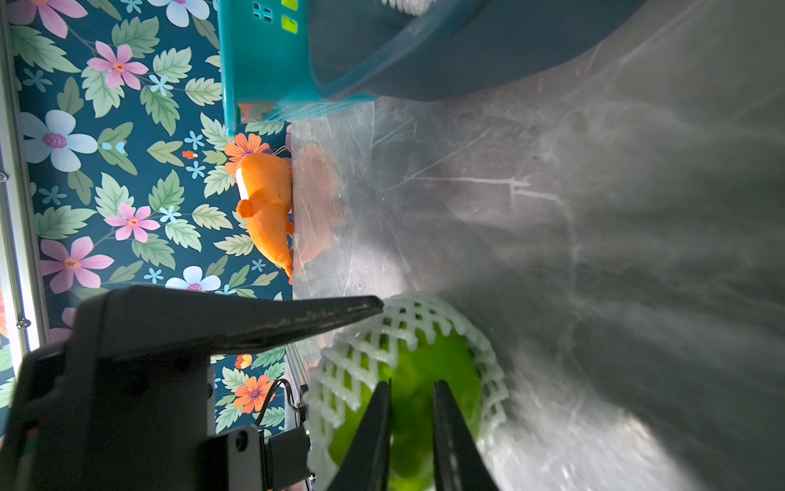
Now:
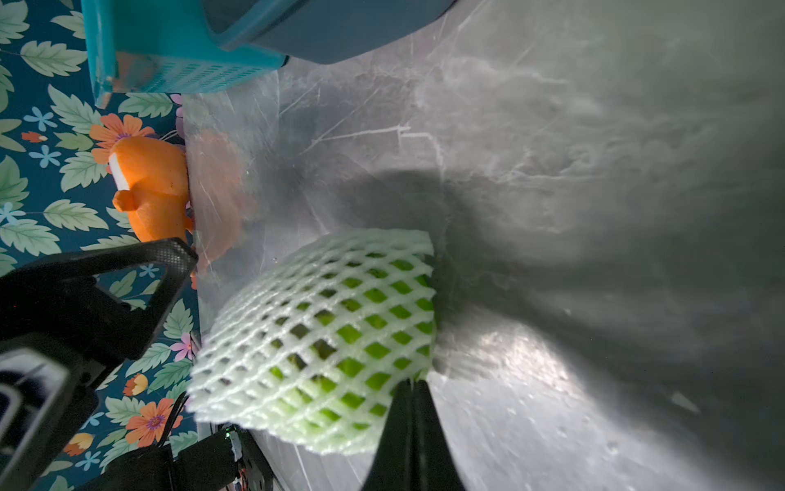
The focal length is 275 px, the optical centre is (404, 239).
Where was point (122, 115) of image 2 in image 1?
[247, 134]
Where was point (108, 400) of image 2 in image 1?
[224, 369]
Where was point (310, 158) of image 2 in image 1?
[401, 195]
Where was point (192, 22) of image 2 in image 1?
[301, 71]
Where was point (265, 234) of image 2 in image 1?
[350, 257]
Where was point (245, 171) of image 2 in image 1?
[337, 193]
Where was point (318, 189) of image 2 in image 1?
[406, 228]
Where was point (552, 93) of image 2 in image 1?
out of view
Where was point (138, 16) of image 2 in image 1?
[256, 74]
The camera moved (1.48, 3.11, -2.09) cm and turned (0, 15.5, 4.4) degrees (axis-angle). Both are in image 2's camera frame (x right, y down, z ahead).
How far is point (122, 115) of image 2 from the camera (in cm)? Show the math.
Same point in image 1: (247, 134)
Lens distortion: small, but non-square pixels can throw off triangulation
Depth by eye ≈ 49.2 cm
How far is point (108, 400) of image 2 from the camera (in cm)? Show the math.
Same point in image 1: (224, 369)
Lens distortion: small, but non-square pixels can throw off triangulation
Depth by eye ≈ 52.1 cm
